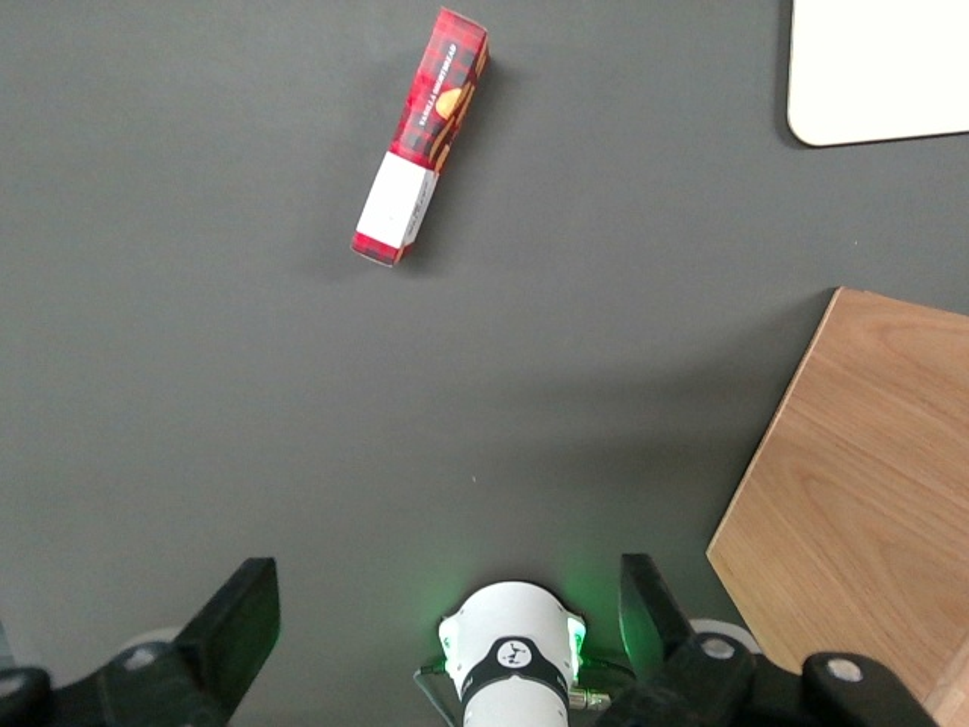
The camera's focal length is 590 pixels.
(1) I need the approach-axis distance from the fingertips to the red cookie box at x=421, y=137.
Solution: 0.367 m
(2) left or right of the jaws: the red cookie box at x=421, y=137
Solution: left
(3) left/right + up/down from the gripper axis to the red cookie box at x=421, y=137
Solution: 0.042 m left and 0.192 m up
